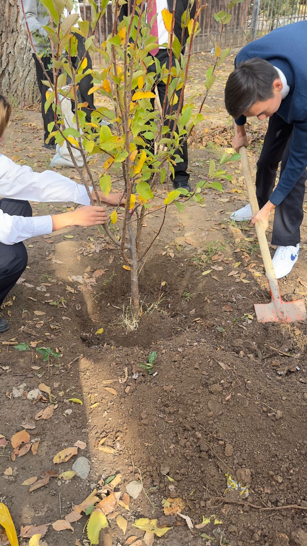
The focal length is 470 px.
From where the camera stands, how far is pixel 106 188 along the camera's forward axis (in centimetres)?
198

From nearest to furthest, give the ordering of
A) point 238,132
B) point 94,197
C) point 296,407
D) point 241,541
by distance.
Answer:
point 241,541 < point 296,407 < point 94,197 < point 238,132

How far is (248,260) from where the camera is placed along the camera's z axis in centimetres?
351

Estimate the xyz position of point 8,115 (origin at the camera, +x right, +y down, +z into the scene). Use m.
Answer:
(-0.76, -0.82, 2.44)

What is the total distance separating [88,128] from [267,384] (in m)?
1.52

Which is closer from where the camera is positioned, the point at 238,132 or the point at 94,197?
the point at 94,197

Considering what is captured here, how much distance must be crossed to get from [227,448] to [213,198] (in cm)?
292

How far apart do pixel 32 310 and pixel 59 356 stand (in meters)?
0.48

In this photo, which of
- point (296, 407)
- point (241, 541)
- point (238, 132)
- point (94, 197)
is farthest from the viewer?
point (238, 132)

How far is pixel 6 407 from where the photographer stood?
7.41 feet

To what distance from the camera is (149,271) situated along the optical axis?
11.3ft

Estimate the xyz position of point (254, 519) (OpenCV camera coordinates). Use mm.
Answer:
(410, 1002, 1872)

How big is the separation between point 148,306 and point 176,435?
118 centimetres

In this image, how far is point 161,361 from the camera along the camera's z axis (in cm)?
249

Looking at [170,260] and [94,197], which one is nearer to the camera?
[94,197]

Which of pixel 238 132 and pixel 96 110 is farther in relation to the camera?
pixel 238 132

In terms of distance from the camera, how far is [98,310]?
3.18 meters

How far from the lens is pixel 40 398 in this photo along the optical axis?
231cm

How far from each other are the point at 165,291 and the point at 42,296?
2.85 ft

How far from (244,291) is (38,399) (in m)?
1.56

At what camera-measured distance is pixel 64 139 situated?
7.02 feet

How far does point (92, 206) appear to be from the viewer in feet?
7.88

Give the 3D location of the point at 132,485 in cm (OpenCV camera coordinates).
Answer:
(-9, 91, 198)
